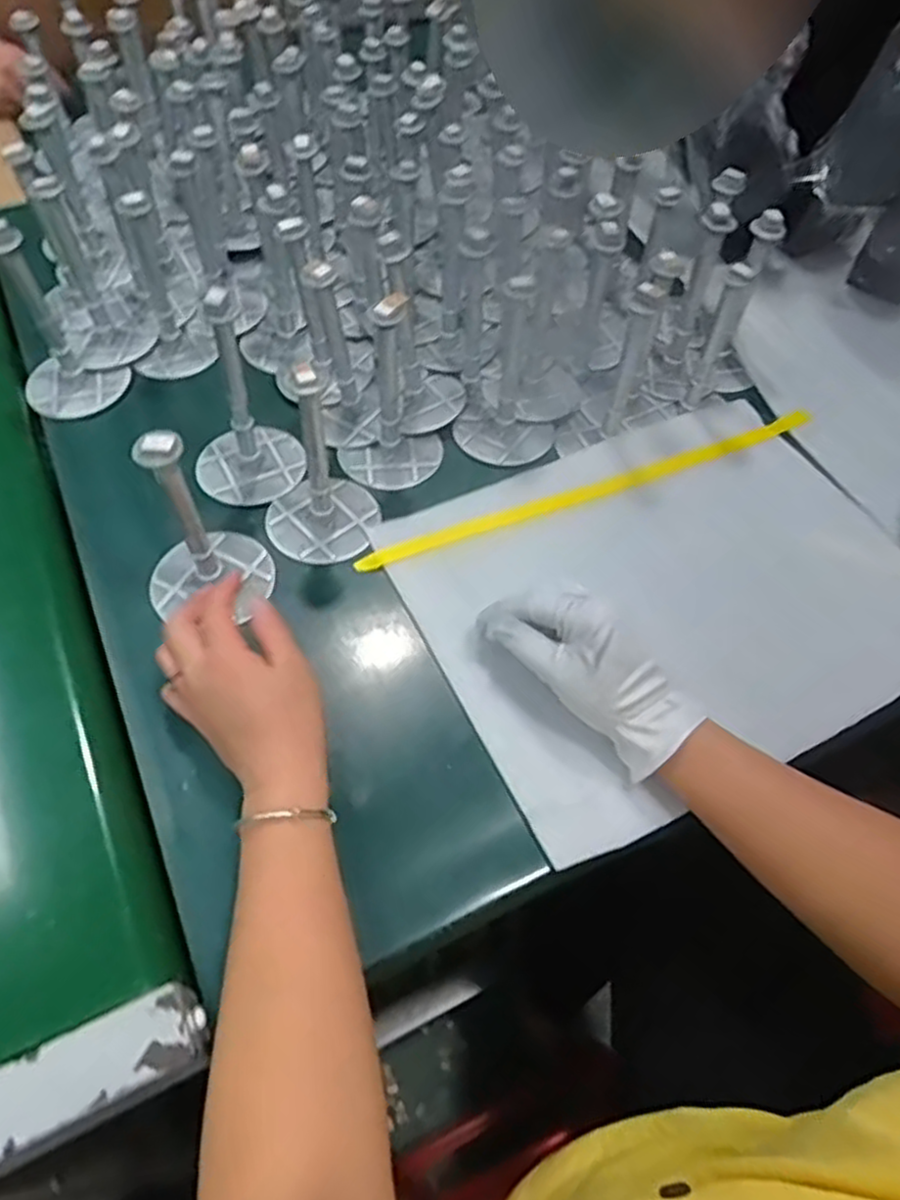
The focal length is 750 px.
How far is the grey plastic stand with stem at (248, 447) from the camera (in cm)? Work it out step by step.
Edges: (226, 286), (217, 501)
True size ~ 17.2 cm
Apparent size = sqrt((226 - 217)**2 + (501 - 286)**2) = 215 px
Depth = focal length * true size / apparent size = 750 * 17.2 / 215 = 60.0 cm
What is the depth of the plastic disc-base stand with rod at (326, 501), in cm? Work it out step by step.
Edges: (314, 370), (279, 553)
True size ~ 14.2 cm
Apparent size = sqrt((314 - 279)**2 + (553 - 370)**2) = 186 px
Depth = focal length * true size / apparent size = 750 * 14.2 / 186 = 57.3 cm
